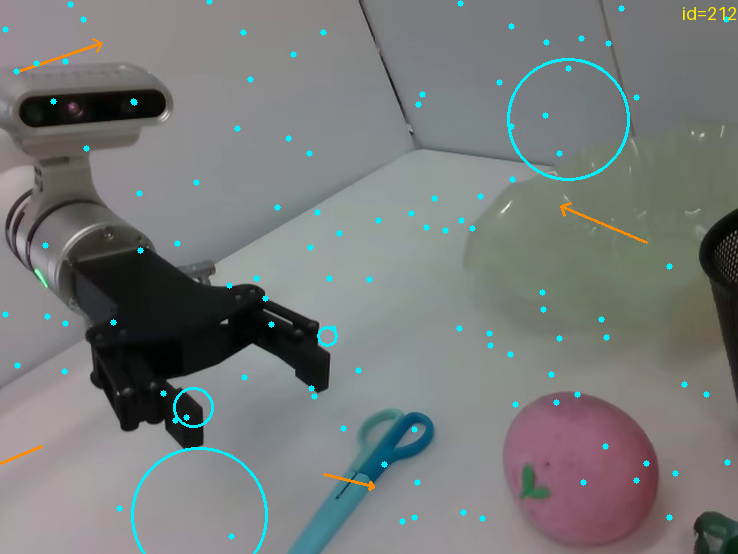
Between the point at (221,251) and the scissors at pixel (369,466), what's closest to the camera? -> The scissors at pixel (369,466).
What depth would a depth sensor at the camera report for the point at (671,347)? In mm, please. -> 408 mm.
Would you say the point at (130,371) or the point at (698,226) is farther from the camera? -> The point at (698,226).
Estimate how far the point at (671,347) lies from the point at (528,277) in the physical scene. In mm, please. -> 124 mm.
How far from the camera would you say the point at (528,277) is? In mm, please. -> 508 mm.
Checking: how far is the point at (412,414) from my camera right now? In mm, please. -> 434 mm.
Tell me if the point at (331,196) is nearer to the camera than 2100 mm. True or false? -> True.
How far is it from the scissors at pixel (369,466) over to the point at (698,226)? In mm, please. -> 293 mm.
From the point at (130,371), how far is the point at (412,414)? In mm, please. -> 182 mm.
